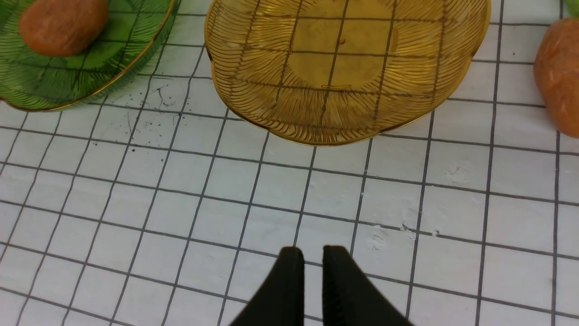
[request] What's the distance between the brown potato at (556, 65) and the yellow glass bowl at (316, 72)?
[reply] 197 millimeters.
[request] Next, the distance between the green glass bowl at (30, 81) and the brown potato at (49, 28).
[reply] 80 millimeters.
